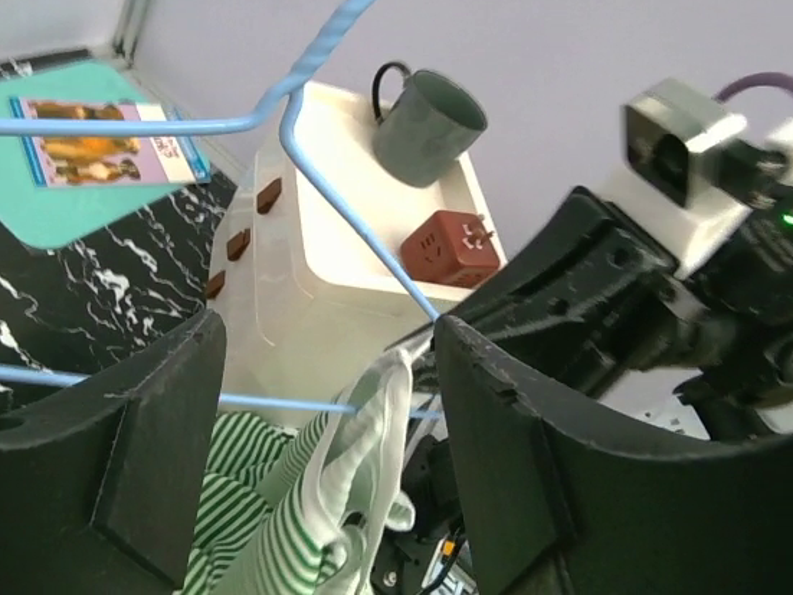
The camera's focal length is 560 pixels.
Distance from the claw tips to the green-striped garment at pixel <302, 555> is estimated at 17 cm.
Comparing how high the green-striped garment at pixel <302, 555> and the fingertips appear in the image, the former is lower.
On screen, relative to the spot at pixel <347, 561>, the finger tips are higher.
